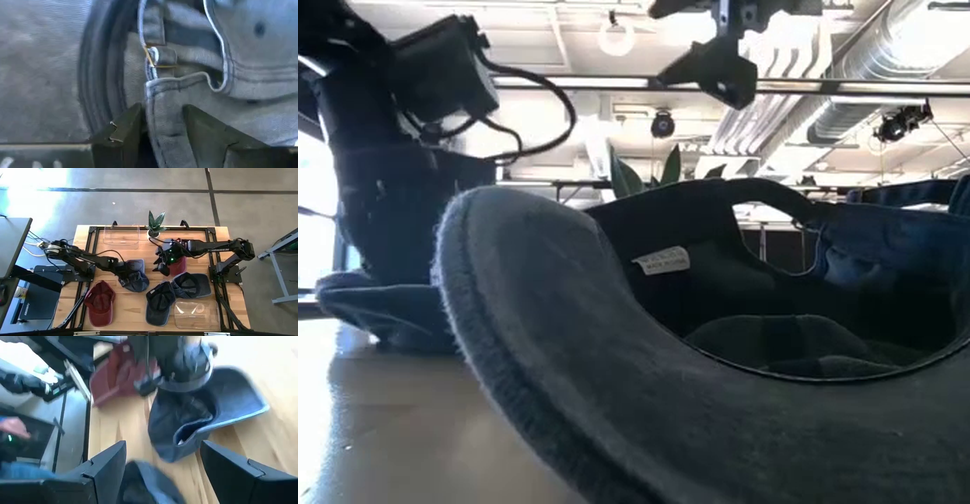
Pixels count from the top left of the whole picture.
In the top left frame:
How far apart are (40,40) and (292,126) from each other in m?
0.18

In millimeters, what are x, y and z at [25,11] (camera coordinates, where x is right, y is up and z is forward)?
(-71, 42, 93)

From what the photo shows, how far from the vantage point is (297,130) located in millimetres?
119

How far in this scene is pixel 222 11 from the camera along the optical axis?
122 mm

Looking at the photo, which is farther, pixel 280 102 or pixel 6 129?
pixel 280 102

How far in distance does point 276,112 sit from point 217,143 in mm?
90

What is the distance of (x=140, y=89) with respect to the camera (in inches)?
4.19

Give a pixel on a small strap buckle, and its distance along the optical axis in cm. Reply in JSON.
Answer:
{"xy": [160, 57], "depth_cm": 10.2}

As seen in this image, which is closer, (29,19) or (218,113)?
(29,19)

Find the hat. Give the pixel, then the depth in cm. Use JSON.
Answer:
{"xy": [163, 127], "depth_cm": 10.0}

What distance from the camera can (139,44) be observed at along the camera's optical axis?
0.353 ft

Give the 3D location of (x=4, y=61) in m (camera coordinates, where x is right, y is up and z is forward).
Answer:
(-0.081, 0.012, 0.091)

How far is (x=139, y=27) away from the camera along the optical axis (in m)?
0.11

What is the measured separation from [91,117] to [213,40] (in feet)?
0.33

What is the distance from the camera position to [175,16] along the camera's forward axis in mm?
113

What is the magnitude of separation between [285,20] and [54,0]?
169 mm

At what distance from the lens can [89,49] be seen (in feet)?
0.34

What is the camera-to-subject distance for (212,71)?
0.12 m
